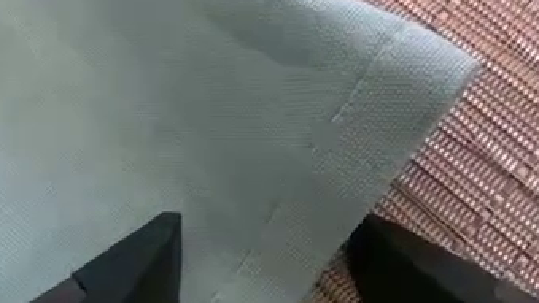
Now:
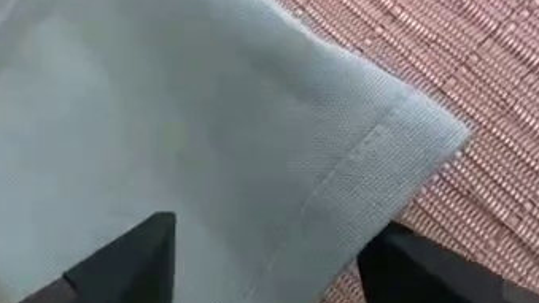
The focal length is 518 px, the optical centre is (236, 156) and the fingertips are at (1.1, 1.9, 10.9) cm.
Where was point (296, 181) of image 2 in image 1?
[276, 147]
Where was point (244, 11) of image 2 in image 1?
out of view
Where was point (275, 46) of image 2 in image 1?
out of view
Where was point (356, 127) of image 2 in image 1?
[342, 79]
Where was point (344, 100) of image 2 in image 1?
[324, 49]
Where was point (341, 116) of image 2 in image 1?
[322, 67]
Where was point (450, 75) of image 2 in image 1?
[441, 8]
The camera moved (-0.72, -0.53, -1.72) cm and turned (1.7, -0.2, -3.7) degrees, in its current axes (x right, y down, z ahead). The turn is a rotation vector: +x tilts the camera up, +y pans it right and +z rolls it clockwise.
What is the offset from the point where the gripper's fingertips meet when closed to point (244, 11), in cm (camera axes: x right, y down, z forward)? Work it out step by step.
In image 1: out of view, so can't triangulate
Depth: about 14.1 cm
Right of the camera = (x - centre x) * depth / focal length = (244 - 236) * 14.1 / 518 = 0.2 cm
Down from the camera = (y - centre y) * depth / focal length = (11 - 156) * 14.1 / 518 = -3.9 cm
Offset = (right, down, depth) - fingertips = (0.2, -3.9, 14.1) - (1.1, 1.9, 10.9) = (-0.9, -5.8, 3.2) cm
Between the fingers? no
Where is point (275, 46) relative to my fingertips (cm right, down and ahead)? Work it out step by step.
In image 1: out of view, so can't triangulate
Depth: about 13.7 cm
Right of the camera = (x - centre x) * depth / focal length = (275 - 236) * 13.7 / 518 = 1.0 cm
Down from the camera = (y - centre y) * depth / focal length = (46 - 156) * 13.7 / 518 = -2.9 cm
Offset = (right, down, depth) - fingertips = (1.0, -2.9, 13.7) - (1.1, 1.9, 10.9) = (-0.1, -4.8, 2.8) cm
Between the fingers? no
